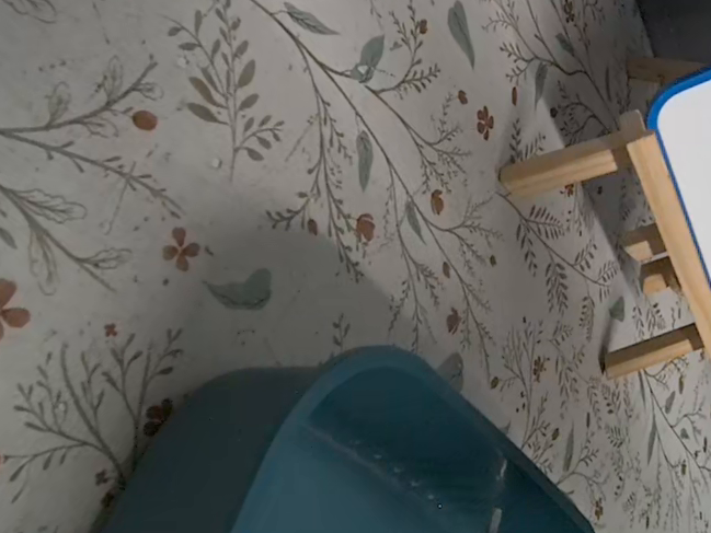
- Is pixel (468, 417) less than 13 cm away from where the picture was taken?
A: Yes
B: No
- B: No
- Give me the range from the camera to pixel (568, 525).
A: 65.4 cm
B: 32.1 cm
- B: 32.1 cm
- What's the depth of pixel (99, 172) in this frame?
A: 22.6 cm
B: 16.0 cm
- A: 22.6 cm
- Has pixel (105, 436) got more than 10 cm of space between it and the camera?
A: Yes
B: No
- A: Yes
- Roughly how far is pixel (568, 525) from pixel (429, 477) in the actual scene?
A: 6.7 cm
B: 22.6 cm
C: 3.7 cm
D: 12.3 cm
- A: 6.7 cm
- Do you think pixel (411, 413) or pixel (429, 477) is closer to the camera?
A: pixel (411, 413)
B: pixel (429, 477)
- A: pixel (411, 413)
